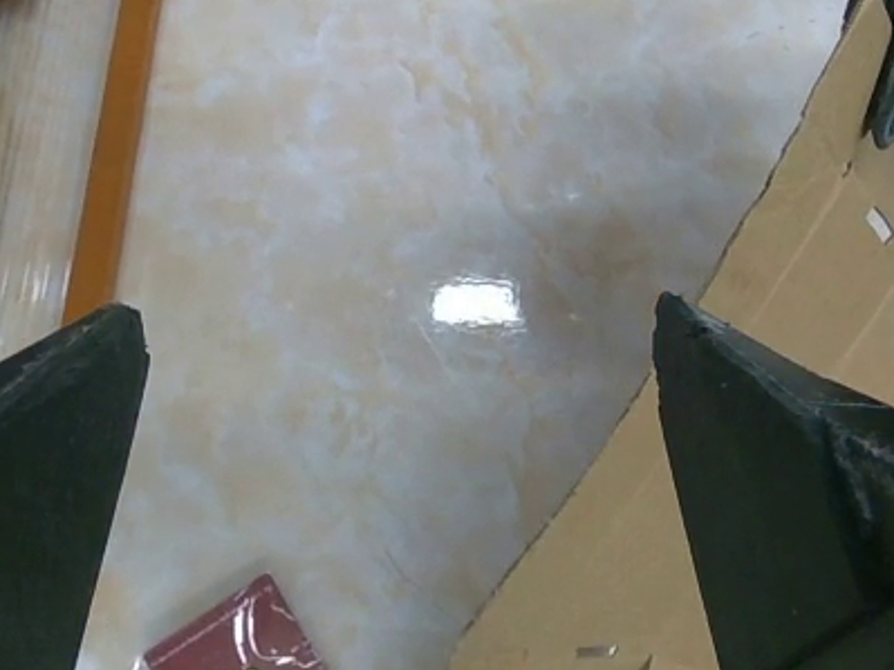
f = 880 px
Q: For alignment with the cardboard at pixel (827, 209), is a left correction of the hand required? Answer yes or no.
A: No
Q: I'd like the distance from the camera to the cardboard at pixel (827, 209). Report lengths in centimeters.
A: 24.7 cm
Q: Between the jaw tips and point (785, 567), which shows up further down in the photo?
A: Point (785, 567)
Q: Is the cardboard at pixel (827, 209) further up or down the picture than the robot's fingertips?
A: Up
